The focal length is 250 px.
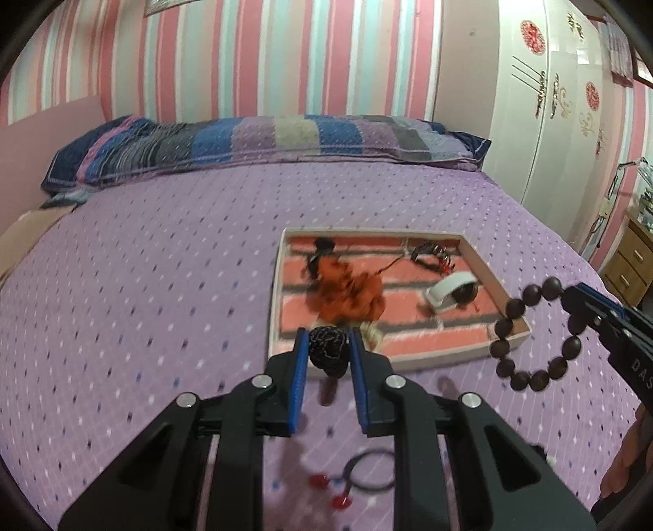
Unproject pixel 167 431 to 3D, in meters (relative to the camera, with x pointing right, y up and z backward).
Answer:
(-0.043, -0.044, -0.047)

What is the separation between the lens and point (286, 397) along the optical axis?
6.8 cm

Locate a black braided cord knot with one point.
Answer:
[326,349]

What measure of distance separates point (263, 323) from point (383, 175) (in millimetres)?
672

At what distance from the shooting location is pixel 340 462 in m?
0.172

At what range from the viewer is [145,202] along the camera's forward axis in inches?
22.80

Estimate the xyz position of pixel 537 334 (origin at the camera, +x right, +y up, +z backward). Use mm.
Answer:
(325, -102, -276)

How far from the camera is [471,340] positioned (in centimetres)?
27.8

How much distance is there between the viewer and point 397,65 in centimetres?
112.6

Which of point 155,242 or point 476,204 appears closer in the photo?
point 155,242

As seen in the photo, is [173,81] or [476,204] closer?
[476,204]

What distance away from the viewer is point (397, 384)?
0.070m

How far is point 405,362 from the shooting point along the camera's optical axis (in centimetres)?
23.0

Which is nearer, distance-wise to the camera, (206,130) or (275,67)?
(206,130)

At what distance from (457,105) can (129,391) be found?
65.98 inches

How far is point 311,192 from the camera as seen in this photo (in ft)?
2.071

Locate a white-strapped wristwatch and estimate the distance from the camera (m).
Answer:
(449, 290), 0.287 m

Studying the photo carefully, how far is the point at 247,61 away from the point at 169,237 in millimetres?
1288

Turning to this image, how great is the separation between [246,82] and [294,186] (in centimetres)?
104.0
